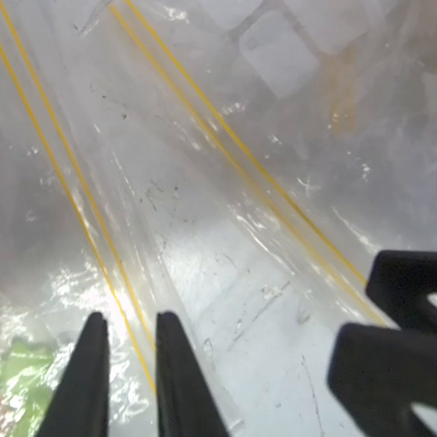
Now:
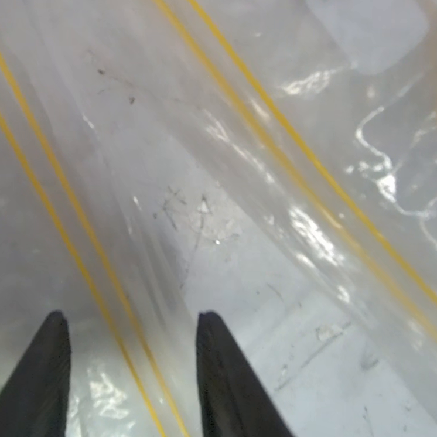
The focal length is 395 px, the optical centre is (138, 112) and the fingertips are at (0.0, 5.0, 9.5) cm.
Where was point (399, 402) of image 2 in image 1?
[328, 350]
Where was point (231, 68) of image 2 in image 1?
[192, 93]
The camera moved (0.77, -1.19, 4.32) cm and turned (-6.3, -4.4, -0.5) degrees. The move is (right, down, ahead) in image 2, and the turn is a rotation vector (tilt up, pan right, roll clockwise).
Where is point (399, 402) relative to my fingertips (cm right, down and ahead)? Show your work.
Same point in image 1: (328, 350)
Lens distortion: small
With the camera's turn undone = (328, 350) rotated by (6.3, 4.4, 0.5) degrees = (352, 304)
Parallax in y = 304 - 402 = -98 px
Pixels from centre = 304 - 112 = 192 px
Depth = (focal length · move down - pixels from centre · move ahead) / parallax = (395 · (-1.19) - 192 · 4.32) / (-98) = (-470.05 - 829.44) / (-98) = -1299.49 / (-98) = 13.3 cm
Right of the camera ≈ 8.8 cm
Down from the camera ≈ 9.2 cm
From the fingertips = (right, down, depth) - fingertips = (8.8, 9.2, 13.3) - (0.0, 5.0, 9.5) = (8.8, 4.2, 3.8) cm
Between the fingers? no
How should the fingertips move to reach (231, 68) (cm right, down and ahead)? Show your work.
Same point in image 1: (192, 93)
Lens distortion: small
With the camera's turn undone = (192, 93) rotated by (6.3, 4.4, 0.5) degrees = (224, 49)
Parallax in y = 49 - 68 = -19 px
Pixels from centre = 49 - 112 = -63 px
Depth = (focal length · move down - pixels from centre · move ahead) / parallax = (395 · (-1.19) - (-63) · 4.32) / (-19) = (-470.05 - (-272.16)) / (-19) = -197.89 / (-19) = 10.4 cm
Right of the camera = (x - centre x) · depth / focal length = (231 - 138) · 10.4 / 395 = 2.4 cm
Down from the camera = (y - centre y) · depth / focal length = (68 - 112) · 10.4 / 395 = -1.2 cm
From the fingertips = (right, down, depth) - fingertips = (2.4, -1.2, 10.4) - (0.0, 5.0, 9.5) = (2.4, -6.2, 0.9) cm
Between the fingers? no
